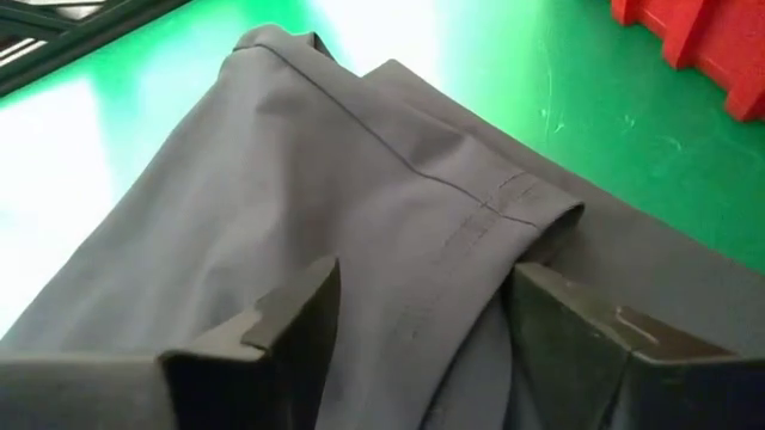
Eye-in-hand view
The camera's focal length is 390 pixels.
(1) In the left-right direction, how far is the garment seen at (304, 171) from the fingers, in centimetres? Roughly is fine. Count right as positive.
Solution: -5
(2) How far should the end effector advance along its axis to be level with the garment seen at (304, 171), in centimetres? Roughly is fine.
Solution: 8
